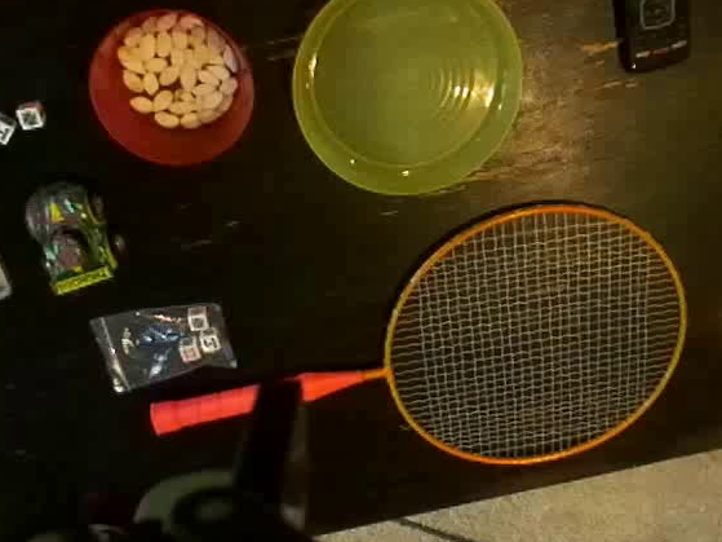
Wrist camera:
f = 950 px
Judging from the image, how far is the surface at <428, 219> from the racket at <540, 335> in centimeters? Answer: 17.2 cm.
is the surface at <18, 192> nearer to camera compared to the surface at <566, 340>
Yes or no? Answer: Yes.
What depth does the camera see the racket at <540, 335> at in centimeters? Answer: 91.1 cm.
